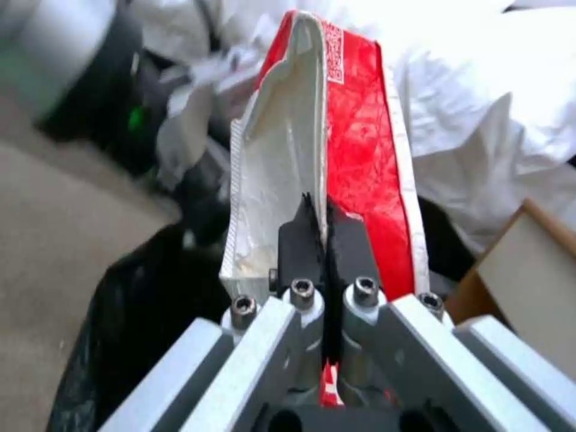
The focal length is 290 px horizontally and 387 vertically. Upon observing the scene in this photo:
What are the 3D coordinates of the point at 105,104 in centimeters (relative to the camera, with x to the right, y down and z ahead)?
(-9.3, -4.3, 14.7)

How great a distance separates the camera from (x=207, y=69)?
0.193m

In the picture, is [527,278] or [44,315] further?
[527,278]

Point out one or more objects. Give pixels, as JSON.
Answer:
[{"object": "red-and-white carton scrap", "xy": [336, 138]}]

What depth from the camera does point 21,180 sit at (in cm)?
59.9

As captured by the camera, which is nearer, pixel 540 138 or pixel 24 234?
pixel 24 234

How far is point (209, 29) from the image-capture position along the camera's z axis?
520 millimetres

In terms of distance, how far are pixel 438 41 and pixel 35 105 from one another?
610 millimetres

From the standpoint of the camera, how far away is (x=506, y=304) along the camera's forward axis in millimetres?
615

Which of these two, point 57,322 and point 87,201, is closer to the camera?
point 57,322

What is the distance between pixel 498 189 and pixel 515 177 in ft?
0.143

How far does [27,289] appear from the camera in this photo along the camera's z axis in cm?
47.9

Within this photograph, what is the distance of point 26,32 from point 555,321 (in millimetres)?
747

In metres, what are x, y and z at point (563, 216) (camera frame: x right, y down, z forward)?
(0.726, -0.001, 0.763)

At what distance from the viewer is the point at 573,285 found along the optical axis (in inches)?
20.30

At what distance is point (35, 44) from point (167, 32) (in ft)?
1.500

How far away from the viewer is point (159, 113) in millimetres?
166

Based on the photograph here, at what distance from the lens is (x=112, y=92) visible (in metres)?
0.146
